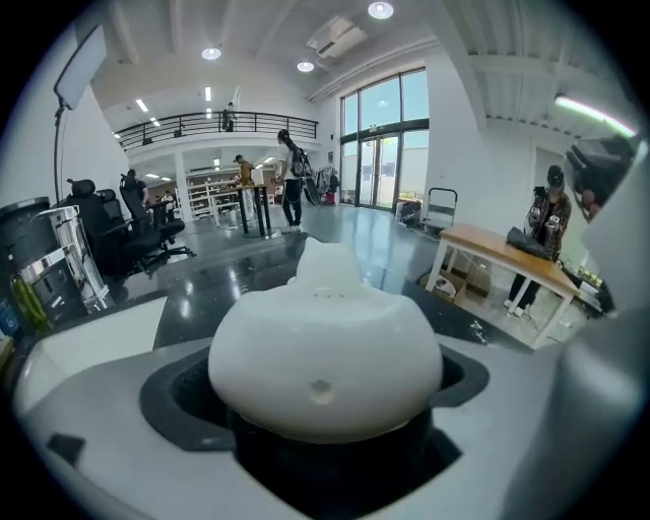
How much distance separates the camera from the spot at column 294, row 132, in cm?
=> 450.4
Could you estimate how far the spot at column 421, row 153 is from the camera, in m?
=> 3.251
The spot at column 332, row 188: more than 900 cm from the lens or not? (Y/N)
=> N
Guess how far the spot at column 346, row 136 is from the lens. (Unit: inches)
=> 182.0
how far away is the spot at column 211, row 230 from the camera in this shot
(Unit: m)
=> 2.803
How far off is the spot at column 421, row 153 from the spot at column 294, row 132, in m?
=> 4.322
